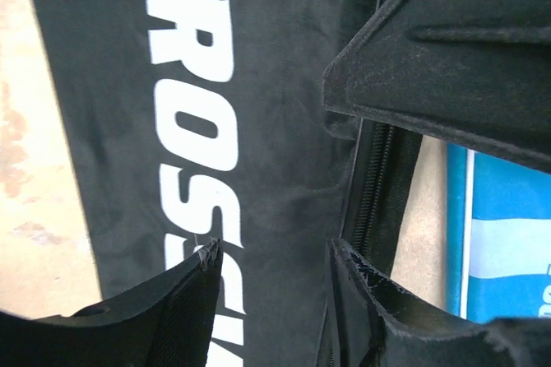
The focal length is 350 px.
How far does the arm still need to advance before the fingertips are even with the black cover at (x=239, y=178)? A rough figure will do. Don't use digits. Fifty-one millimetres
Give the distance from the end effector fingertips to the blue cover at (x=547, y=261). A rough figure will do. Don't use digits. One hundred twenty-two millimetres
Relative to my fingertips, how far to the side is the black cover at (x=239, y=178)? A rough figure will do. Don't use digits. Twenty-five millimetres to the left
